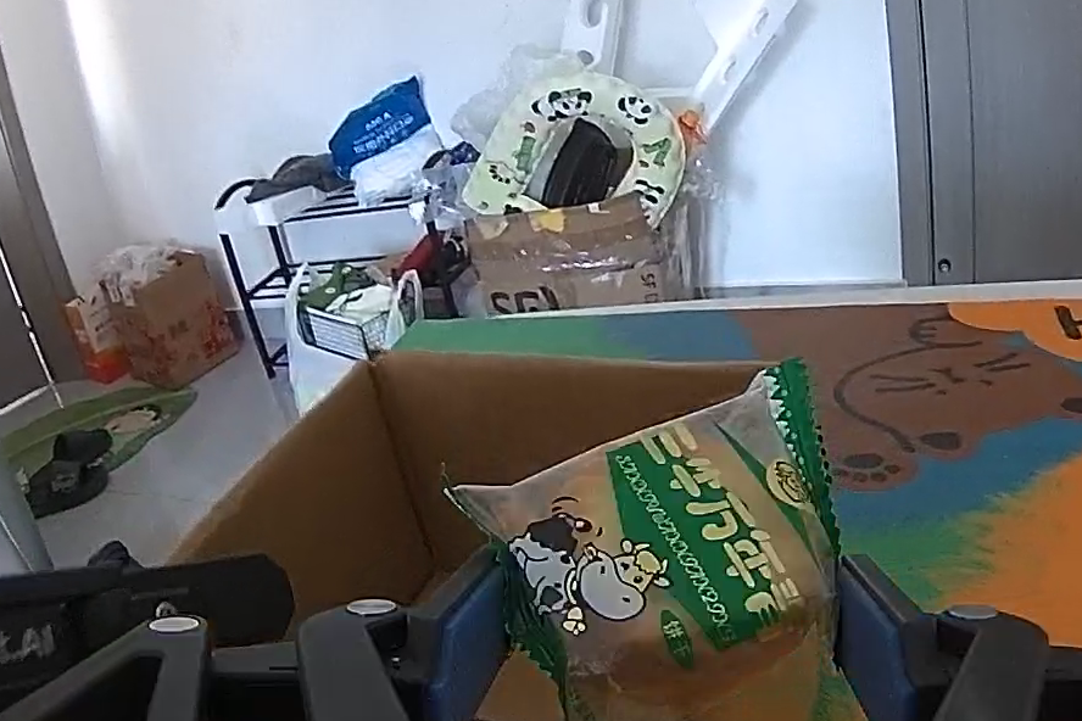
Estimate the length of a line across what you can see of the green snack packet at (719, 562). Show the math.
Actual size: about 5.2 cm
Edges: (513, 641), (834, 519)
Apparent size = sqrt((834 - 513)^2 + (641 - 519)^2) = 343 px
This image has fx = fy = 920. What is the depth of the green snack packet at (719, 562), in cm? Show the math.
Distance from the camera = focal length * actual size / apparent size = 920 * 5.2 / 343 = 13.9 cm
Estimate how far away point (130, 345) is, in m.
2.250
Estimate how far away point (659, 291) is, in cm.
180.0
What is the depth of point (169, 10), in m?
1.996
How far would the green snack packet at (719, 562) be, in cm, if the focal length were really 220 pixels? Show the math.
Distance from the camera = focal length * actual size / apparent size = 220 * 5.2 / 343 = 3.3 cm
